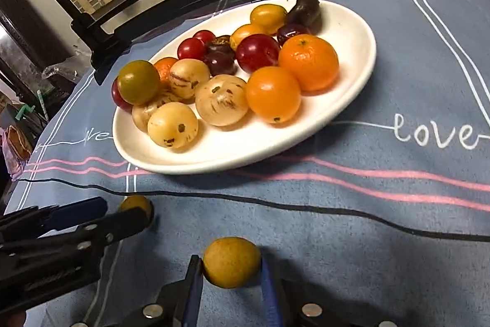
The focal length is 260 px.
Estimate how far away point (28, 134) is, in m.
1.421
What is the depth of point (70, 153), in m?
0.318
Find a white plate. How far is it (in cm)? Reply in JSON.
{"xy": [217, 148], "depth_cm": 18.8}
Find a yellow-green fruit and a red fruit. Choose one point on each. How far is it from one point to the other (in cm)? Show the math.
Yellow-green fruit: pixel (231, 261), depth ≈ 11.0 cm
Red fruit: pixel (258, 51), depth ≈ 18.4 cm
Gap across the image ≈ 14.9 cm
Depth gap = 18.4 − 11.0 = 7.4 cm
Distance = √(gap across the image² + depth gap²) = √(14.9² + 7.4²) = 16.6 cm
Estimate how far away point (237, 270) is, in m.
0.110
